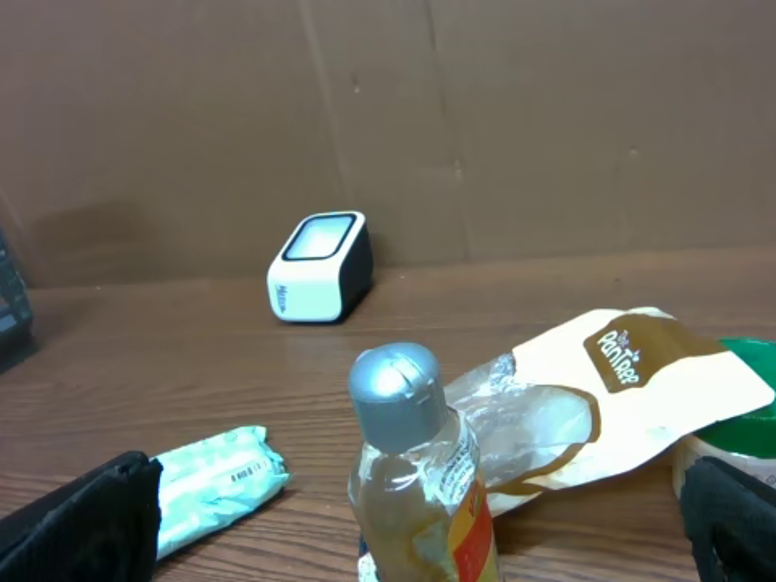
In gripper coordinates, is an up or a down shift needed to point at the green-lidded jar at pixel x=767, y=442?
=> Down
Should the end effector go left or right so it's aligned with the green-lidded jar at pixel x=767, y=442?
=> Right
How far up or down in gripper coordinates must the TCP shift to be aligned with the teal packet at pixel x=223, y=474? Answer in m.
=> Down: 0.185 m
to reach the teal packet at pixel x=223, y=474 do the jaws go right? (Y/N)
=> N
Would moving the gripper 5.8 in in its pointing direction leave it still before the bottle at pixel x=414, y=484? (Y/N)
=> N
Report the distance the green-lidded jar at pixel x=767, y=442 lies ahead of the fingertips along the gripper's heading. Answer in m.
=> 0.109 m
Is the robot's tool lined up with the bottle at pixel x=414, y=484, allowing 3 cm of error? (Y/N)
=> N
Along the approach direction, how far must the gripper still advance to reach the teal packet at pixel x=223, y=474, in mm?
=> 192 mm
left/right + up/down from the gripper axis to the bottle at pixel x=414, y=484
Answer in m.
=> Left: 0.007 m, down: 0.062 m
